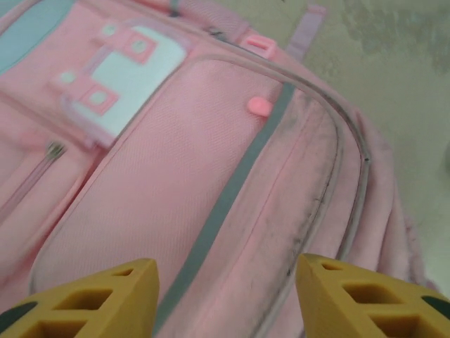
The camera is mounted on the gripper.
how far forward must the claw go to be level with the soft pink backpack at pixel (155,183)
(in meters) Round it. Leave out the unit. 0.10
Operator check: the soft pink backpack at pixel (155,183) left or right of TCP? left
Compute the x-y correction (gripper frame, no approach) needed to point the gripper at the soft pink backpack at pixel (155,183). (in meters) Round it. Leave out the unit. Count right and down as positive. [-0.05, 0.02]
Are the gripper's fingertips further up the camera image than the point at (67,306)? yes
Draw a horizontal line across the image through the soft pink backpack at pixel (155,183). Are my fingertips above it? no
